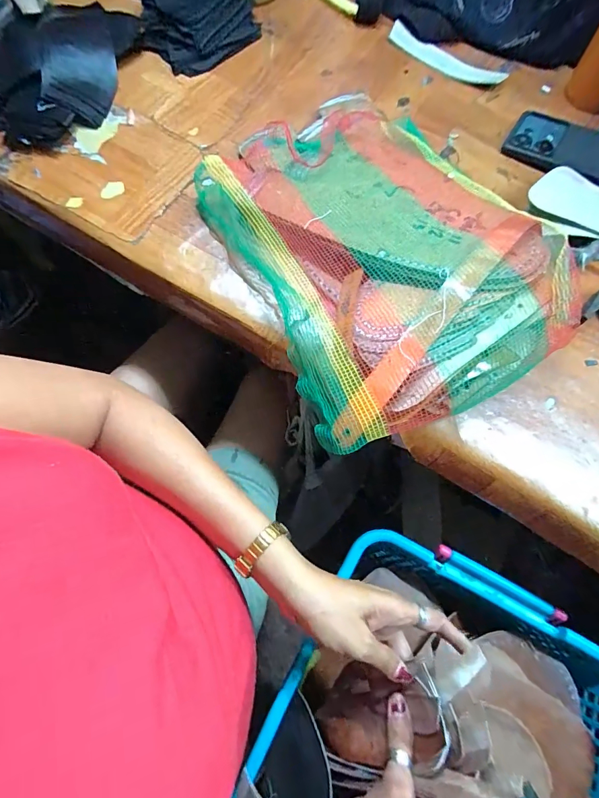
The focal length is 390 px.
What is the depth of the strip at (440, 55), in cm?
52.8
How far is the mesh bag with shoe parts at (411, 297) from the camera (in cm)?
39.1
